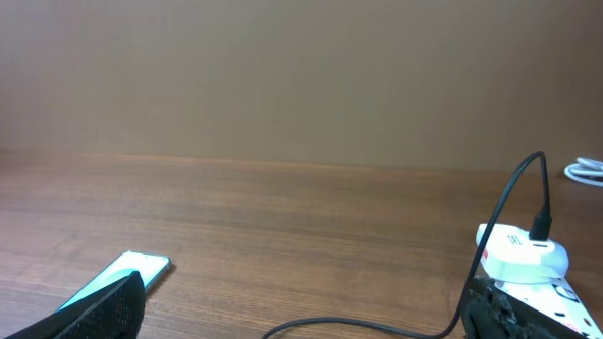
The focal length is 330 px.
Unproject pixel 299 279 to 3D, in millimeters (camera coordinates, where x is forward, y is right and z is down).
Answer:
(366, -2, 122)

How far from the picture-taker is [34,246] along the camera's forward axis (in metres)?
0.435

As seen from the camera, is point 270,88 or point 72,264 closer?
point 72,264

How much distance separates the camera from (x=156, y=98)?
66.9 cm

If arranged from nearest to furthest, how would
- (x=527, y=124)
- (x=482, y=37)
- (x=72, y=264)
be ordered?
(x=72, y=264), (x=482, y=37), (x=527, y=124)

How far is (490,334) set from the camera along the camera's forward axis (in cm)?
8.1

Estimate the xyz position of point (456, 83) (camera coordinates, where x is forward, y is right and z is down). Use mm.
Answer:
(550, 261, -143)

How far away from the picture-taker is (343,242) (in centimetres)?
42.4

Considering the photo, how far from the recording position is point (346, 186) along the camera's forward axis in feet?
1.848

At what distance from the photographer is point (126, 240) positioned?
44.2 cm

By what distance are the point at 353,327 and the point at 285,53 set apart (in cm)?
45.4

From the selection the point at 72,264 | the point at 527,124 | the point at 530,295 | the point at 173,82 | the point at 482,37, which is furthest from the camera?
the point at 173,82

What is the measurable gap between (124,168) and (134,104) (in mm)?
134

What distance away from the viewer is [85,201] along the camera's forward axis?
1.801 feet

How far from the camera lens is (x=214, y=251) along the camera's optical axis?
16.34 inches

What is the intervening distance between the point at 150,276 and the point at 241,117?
1.194 ft

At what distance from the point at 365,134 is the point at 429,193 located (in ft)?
0.527

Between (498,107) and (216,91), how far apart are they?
506mm

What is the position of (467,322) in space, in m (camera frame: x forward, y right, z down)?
(0.092, 0.047, 0.043)

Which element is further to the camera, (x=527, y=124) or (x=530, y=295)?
(x=527, y=124)

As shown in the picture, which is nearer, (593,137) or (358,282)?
(358,282)

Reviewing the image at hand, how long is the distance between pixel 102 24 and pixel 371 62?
508mm

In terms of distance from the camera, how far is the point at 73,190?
582 mm
